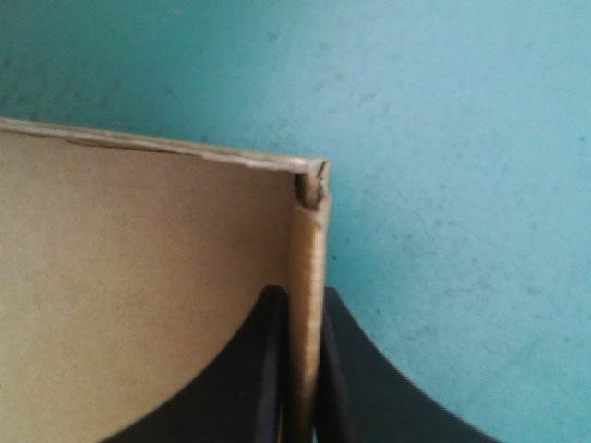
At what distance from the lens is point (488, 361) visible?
20.1 cm

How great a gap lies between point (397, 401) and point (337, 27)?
0.17m

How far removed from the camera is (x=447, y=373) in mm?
202

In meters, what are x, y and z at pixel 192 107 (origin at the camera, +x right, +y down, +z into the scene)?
(-0.045, -0.041, 0.202)

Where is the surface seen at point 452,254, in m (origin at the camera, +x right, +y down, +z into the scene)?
(0.069, 0.024, 0.200)

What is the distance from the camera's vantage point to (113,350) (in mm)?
194

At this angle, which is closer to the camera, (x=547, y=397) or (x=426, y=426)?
(x=426, y=426)

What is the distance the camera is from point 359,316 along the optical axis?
7.95 inches

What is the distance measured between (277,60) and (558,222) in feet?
0.46

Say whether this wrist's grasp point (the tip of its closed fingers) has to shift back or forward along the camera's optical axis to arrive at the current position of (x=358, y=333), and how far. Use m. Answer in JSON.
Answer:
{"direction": "back", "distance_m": 0.029}

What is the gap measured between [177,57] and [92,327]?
0.398 feet

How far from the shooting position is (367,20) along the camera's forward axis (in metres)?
0.20

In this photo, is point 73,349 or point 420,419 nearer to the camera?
point 420,419

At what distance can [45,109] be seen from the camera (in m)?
0.20

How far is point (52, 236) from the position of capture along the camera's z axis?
7.42 inches

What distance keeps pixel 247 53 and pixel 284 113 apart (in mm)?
31

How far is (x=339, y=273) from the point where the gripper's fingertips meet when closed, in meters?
0.08

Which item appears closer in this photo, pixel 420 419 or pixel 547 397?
pixel 420 419

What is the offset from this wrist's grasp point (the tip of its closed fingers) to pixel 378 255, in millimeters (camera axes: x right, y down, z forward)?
(36, -8, 78)

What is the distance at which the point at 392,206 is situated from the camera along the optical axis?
200 millimetres

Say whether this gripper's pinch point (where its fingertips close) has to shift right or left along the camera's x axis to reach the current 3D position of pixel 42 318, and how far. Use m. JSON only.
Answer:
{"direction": "left", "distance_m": 0.108}

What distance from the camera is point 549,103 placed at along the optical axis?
0.20m

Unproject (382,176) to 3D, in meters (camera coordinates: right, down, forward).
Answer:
(0.039, -0.010, 0.200)

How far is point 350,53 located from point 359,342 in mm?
143

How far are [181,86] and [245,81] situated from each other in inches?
1.11
